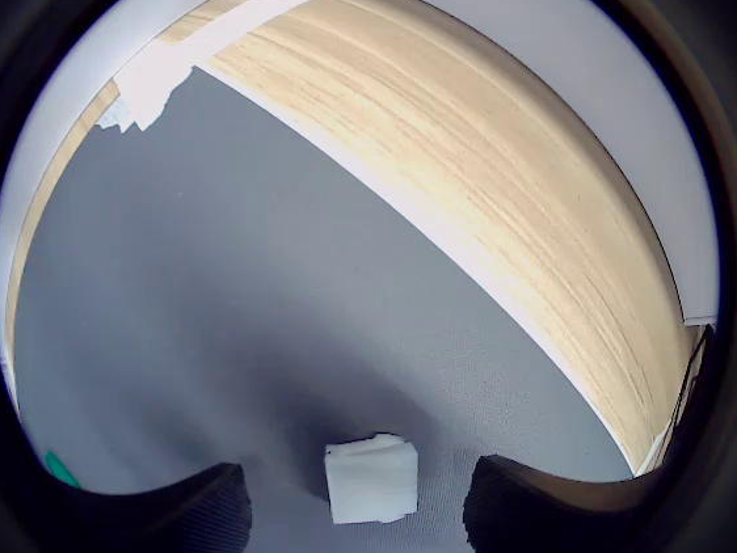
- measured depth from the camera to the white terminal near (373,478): 3.3 inches
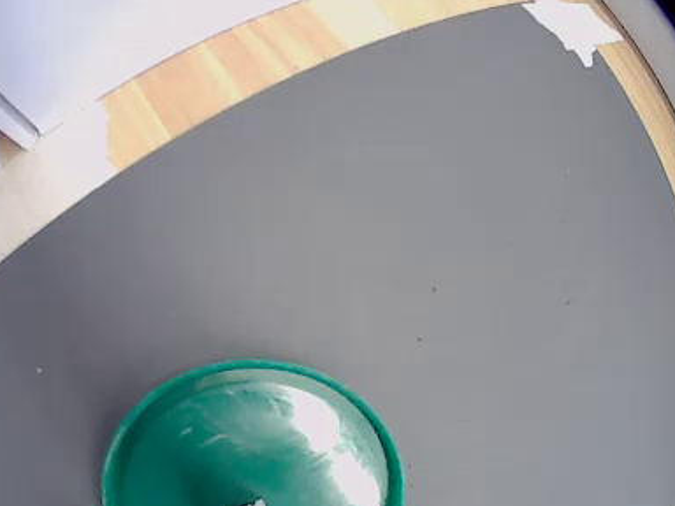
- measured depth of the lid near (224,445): 4.9 inches
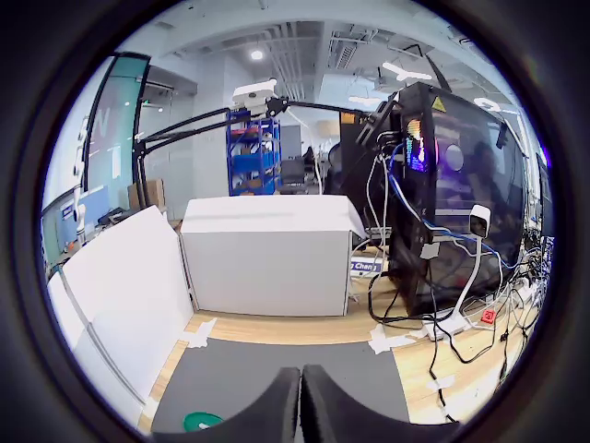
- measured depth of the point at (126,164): 88.5 inches
